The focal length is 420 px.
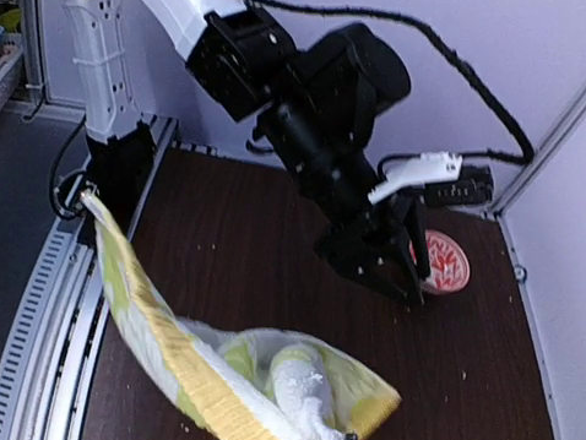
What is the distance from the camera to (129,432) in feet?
1.376

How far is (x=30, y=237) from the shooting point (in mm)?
539

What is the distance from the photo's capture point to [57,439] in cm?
38.6

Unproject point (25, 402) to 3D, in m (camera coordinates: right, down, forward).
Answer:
(-0.329, 0.213, 0.398)

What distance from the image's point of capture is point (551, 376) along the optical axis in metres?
0.615

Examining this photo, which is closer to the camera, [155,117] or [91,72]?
[91,72]

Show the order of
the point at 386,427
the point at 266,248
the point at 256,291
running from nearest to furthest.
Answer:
the point at 386,427 → the point at 256,291 → the point at 266,248

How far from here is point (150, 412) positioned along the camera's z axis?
0.442 m

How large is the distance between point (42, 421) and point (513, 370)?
702 millimetres

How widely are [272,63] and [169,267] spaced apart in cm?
35.8

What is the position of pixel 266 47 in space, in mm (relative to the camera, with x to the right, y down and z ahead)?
(-23, -139, 316)

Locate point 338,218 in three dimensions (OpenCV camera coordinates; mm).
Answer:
(37, -1, 338)

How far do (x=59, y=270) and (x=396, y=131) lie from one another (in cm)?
62.2

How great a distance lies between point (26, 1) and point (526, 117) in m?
0.954

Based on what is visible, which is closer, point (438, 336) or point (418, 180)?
point (418, 180)

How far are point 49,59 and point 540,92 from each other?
918 mm

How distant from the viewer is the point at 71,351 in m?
0.459

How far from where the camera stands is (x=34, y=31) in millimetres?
601

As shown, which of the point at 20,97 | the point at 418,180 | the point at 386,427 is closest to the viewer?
the point at 418,180

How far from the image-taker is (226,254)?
61.4cm

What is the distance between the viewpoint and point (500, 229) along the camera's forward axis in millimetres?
823

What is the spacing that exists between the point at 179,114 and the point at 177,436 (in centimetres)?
56.6

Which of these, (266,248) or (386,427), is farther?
(266,248)
